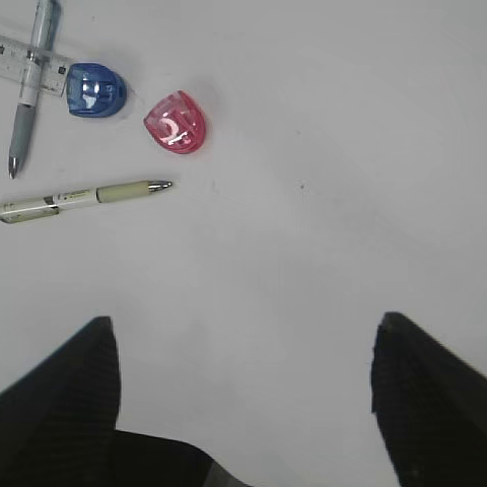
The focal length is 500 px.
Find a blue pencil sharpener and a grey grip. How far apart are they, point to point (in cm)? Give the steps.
Blue pencil sharpener: at (95, 88), depth ≈ 35.3 cm
Grey grip: at (23, 126), depth ≈ 37.0 cm
Difference across the image ≈ 6.3 cm
Depth difference = 37.0 − 35.3 = 1.7 cm
Distance = √(difference across the image² + depth difference²) = √(6.3² + 1.7²) = 6.5 cm
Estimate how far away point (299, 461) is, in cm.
36.3
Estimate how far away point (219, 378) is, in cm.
36.8
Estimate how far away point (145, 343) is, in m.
0.38
